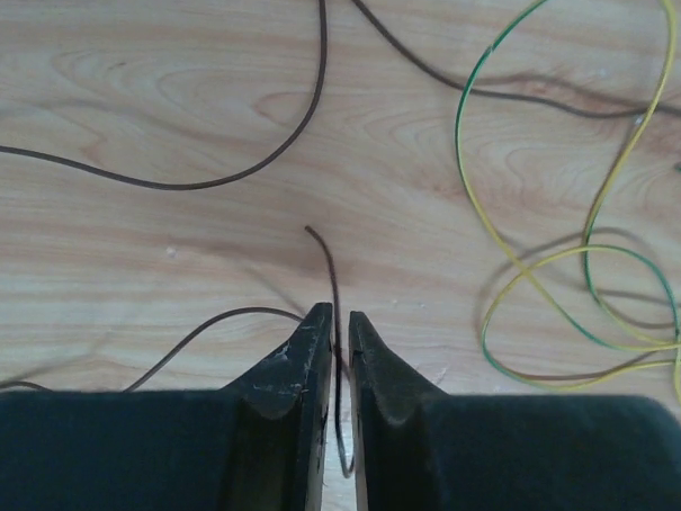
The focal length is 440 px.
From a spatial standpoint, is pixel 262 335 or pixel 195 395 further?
pixel 262 335

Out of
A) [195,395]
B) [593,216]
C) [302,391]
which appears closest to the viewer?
[195,395]

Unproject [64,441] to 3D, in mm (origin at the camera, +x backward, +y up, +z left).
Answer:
(-32, -14, 21)

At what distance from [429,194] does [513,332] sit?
6.6cm

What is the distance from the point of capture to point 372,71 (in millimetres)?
143

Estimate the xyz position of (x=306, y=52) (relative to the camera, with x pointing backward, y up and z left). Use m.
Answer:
(-0.140, 0.065, 0.011)

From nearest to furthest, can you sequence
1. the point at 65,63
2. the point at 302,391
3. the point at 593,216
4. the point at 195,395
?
the point at 195,395
the point at 302,391
the point at 65,63
the point at 593,216

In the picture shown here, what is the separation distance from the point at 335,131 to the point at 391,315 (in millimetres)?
71

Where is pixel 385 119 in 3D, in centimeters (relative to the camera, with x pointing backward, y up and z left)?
(-14.7, 4.5, -1.5)

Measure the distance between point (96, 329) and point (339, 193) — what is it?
10.5cm

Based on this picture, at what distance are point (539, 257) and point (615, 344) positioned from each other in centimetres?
5.3

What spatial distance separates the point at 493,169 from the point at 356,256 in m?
0.057

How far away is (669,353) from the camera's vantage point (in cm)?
18.0

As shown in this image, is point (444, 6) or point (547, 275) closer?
point (444, 6)

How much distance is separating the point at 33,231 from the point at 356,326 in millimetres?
119

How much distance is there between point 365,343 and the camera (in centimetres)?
10.8

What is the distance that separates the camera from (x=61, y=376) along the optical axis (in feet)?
0.553

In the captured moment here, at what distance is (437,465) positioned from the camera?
0.101ft

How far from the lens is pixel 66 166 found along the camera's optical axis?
0.480 feet

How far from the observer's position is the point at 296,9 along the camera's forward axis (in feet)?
0.448

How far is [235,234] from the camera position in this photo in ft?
0.512

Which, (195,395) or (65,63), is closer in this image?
(195,395)

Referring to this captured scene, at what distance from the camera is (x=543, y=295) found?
16.9cm
